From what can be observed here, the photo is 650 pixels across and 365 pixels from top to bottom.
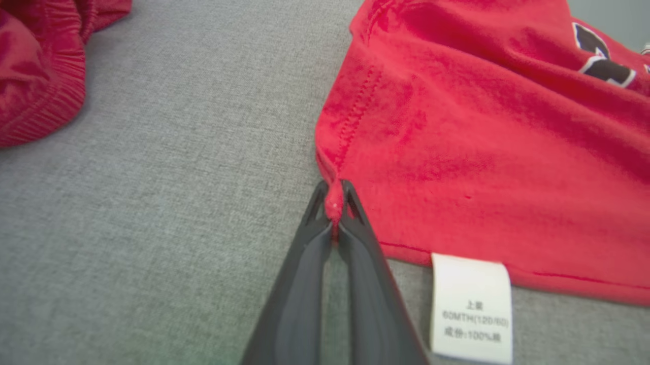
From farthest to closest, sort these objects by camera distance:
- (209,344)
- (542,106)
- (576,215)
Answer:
(542,106)
(576,215)
(209,344)

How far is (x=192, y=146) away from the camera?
114 mm

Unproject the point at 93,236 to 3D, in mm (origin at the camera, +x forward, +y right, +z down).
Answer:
(90, -87, 24)

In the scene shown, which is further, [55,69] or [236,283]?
[55,69]

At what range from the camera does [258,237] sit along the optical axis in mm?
95

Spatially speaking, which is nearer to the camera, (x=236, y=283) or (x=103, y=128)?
(x=236, y=283)

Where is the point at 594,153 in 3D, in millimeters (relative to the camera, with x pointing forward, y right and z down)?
(126, 145, -11)

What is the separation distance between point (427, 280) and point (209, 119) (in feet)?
0.397

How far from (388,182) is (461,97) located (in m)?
0.073

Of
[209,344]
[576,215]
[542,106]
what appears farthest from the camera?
[542,106]

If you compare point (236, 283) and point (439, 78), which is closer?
point (236, 283)

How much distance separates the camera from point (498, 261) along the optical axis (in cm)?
9.7

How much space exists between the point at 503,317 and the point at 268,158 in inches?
4.19

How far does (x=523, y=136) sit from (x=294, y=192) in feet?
0.407

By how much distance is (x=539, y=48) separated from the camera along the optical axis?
13.7cm

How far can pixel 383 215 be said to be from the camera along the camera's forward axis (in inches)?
4.07

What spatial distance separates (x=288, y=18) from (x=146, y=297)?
19.4 centimetres

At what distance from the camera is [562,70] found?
13.0 cm

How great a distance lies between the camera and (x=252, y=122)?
0.407ft

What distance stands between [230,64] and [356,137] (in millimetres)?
91

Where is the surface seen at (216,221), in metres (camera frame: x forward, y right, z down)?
(0.097, -0.042, 0.019)

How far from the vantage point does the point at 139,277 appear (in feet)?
0.279

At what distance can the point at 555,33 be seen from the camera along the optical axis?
134 millimetres
